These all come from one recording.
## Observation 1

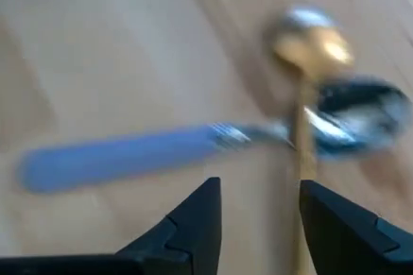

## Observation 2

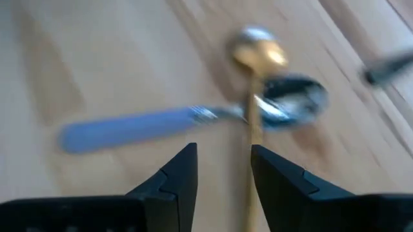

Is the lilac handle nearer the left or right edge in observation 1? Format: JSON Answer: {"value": "left"}
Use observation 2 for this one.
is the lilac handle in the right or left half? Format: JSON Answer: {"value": "left"}
